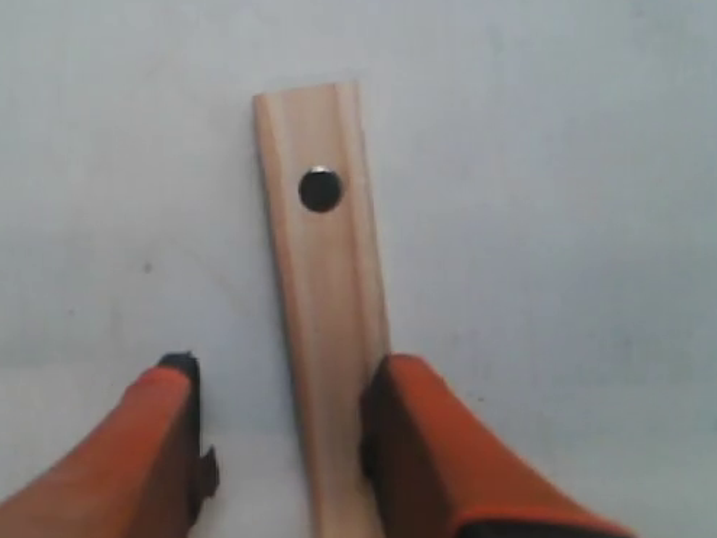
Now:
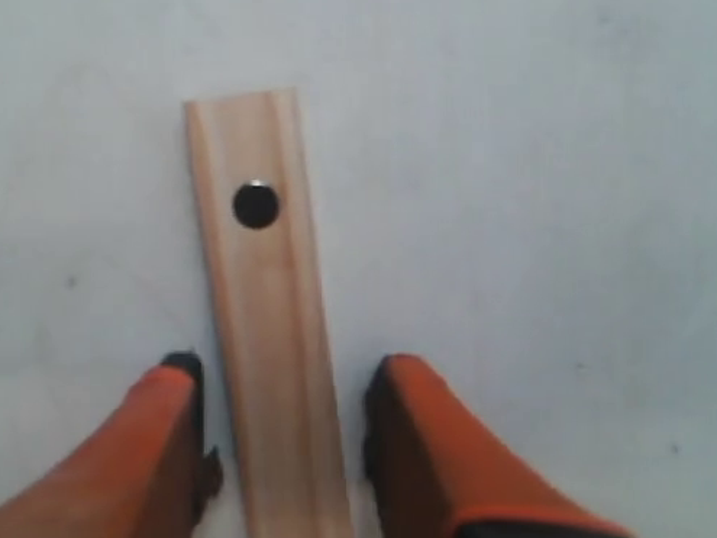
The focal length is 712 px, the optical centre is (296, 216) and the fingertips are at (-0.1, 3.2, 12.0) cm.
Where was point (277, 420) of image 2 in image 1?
[341, 401]
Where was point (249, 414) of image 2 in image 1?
[314, 394]
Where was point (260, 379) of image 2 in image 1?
[324, 358]
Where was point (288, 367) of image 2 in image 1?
[352, 346]
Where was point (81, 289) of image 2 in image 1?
[154, 276]
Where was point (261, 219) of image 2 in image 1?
[325, 203]
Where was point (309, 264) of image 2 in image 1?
[370, 246]
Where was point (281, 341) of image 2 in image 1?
[345, 320]
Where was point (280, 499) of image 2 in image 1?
[344, 480]
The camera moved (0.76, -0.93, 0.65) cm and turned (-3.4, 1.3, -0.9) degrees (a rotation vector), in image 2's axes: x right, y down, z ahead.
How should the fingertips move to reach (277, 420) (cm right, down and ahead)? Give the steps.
In image 1: (341, 401)
Lens distortion: small
With the camera's turn undone = (341, 401) rotated by (3.4, -1.3, 0.9) degrees = (322, 357)
Shift in y = 357 - 420 = -63 px
Pixels from centre = 357 - 216 = 141 px
Depth = (focal length * move down - pixels from centre * move ahead) / shift = (712 * (-0.93) - 141 * 0.65) / (-63) = (-662.16 - 91.65) / (-63) = -753.81 / (-63) = 12.0 cm
Right of the camera = (x - centre x) * depth / focal length = (277 - 296) * 12.0 / 712 = -0.3 cm
Down from the camera = (y - centre y) * depth / focal length = (420 - 216) * 12.0 / 712 = 3.4 cm
From the fingertips = (right, down, depth) - fingertips = (-0.3, 3.4, 12.0) - (-0.1, 3.2, 12.0) = (-0.2, 0.2, 0.0) cm
Is that point where the fingertips would close? yes
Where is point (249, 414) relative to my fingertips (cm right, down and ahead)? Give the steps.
In image 1: (314, 394)
Lens distortion: small
With the camera's turn undone = (314, 394) rotated by (3.4, -1.3, 0.9) degrees = (295, 350)
Shift in y = 350 - 414 = -64 px
Pixels from centre = 350 - 216 = 134 px
Depth = (focal length * move down - pixels from centre * move ahead) / shift = (712 * (-0.93) - 134 * 0.65) / (-64) = (-662.16 - 87.1) / (-64) = -749.26 / (-64) = 11.7 cm
Right of the camera = (x - centre x) * depth / focal length = (249 - 296) * 11.7 / 712 = -0.8 cm
Down from the camera = (y - centre y) * depth / focal length = (414 - 216) * 11.7 / 712 = 3.3 cm
From the fingertips = (right, down, depth) - fingertips = (-0.8, 3.3, 11.7) - (-0.1, 3.2, 12.0) = (-0.7, 0.1, -0.3) cm
Is that point where the fingertips would close? yes
